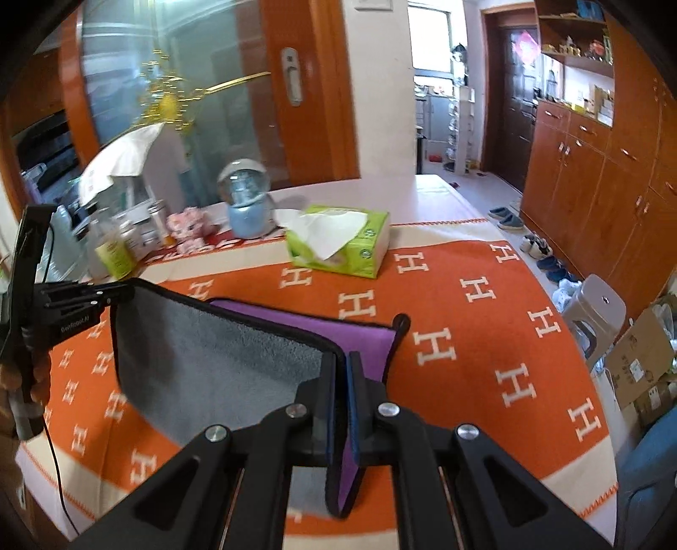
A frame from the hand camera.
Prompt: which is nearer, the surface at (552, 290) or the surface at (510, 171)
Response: surface at (552, 290)

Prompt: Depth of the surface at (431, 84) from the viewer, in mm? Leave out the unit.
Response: 2340

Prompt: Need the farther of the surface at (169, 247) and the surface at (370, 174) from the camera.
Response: surface at (370, 174)

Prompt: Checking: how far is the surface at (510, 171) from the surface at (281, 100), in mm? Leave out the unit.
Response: 2798

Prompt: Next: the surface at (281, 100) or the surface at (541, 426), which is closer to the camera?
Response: surface at (541, 426)

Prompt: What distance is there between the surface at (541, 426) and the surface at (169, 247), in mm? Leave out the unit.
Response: 746

